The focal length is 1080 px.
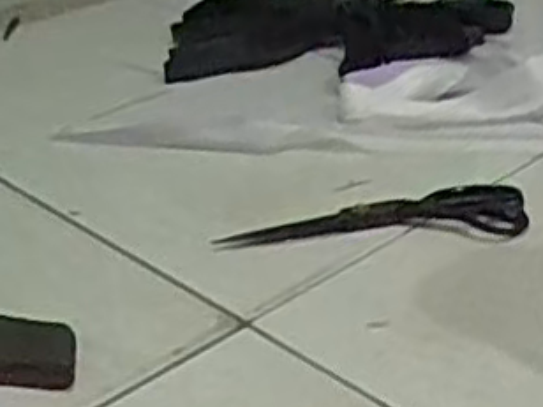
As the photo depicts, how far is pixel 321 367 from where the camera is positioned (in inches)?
27.71

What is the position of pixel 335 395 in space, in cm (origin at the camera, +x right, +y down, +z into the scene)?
(4.0, 12.1, 67.4)

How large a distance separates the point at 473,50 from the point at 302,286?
0.509m

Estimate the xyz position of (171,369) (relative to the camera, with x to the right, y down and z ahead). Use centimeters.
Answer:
(-6.5, 10.9, 71.3)

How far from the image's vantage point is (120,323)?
2.426 feet

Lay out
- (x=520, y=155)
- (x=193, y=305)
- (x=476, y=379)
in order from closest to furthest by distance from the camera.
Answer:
(x=476, y=379) → (x=193, y=305) → (x=520, y=155)

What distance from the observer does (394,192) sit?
0.880 m

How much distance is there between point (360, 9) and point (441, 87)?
0.844 feet

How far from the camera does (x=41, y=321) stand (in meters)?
0.725

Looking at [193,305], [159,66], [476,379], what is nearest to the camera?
[476,379]

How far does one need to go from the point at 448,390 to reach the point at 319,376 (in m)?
0.085

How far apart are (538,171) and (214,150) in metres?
0.291

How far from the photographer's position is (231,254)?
823 mm

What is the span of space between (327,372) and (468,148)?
32.7cm

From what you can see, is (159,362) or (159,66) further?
(159,66)

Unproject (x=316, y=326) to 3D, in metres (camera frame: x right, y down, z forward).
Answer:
(0.031, 0.085, 0.743)

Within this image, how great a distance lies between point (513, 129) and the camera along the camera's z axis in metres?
0.984

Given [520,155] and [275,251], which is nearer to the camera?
[275,251]

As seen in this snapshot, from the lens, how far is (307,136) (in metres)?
0.995

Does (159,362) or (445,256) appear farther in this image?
(445,256)

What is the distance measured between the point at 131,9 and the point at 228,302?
2.250 feet

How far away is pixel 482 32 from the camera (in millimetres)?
1215

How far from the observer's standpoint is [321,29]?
1.196m
